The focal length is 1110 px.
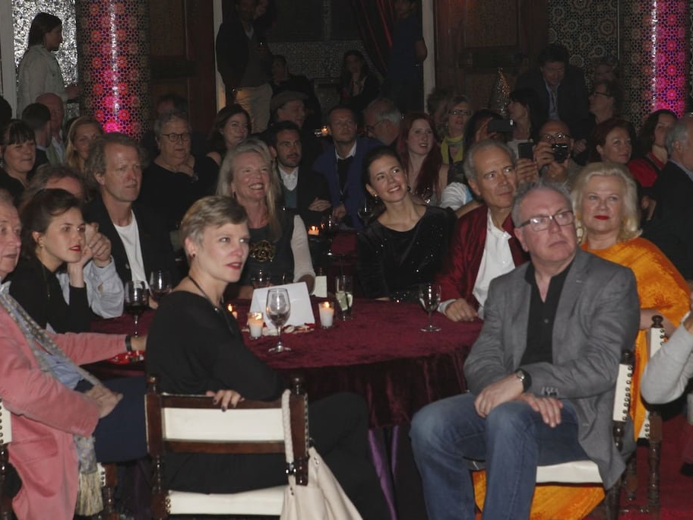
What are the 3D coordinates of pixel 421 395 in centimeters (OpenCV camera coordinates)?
(25, 46, 376)

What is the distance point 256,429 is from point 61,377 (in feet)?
3.16

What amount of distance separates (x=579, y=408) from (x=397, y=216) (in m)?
1.65

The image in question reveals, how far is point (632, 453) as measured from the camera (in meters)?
3.75

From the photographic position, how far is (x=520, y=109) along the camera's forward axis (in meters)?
8.14

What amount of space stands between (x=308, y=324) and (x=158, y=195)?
118 inches

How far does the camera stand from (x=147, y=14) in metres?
8.67

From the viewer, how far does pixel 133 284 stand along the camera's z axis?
397 centimetres

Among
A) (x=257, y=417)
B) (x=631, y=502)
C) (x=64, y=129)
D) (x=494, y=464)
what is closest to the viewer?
(x=257, y=417)

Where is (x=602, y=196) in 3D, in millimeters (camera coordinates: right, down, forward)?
(955, -237, 4157)

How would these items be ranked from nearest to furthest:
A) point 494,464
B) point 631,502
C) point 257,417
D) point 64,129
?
point 257,417 → point 494,464 → point 631,502 → point 64,129

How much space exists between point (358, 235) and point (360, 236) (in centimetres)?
2

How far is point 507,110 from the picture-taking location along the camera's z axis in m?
9.60

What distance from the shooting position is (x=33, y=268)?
4014 millimetres

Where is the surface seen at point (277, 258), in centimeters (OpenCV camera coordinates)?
(-32, -1, 518)

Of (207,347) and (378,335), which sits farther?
(378,335)

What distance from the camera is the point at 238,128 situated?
7827 millimetres

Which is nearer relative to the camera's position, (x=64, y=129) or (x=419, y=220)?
(x=419, y=220)

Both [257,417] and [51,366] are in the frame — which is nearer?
[257,417]

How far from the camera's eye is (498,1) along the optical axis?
1088 centimetres

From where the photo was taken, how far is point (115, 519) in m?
3.55

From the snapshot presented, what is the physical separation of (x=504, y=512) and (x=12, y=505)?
1517mm

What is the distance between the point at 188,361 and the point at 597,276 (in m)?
1.35
